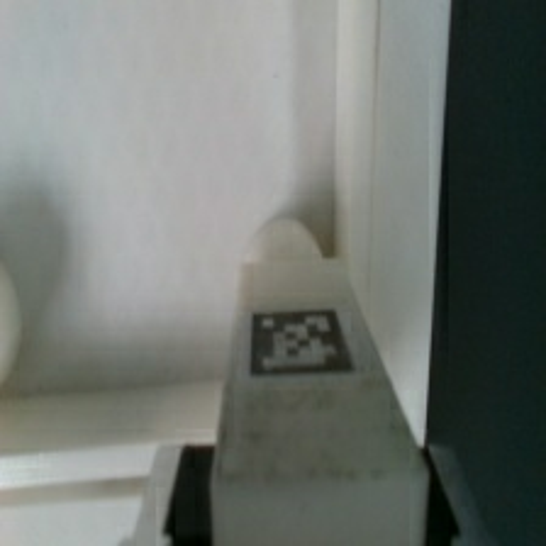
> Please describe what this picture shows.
A long white piece bearing a black-and-white square marker is held near the inside corner of a white, raised-edged surface, with a rounded white shape just beyond its end and a dark area along the right side.
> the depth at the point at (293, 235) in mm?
Maybe 136 millimetres.
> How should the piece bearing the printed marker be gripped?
By its sides, keeping the marker uncovered.
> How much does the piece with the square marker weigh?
Its weight cannot be determined from the photo.
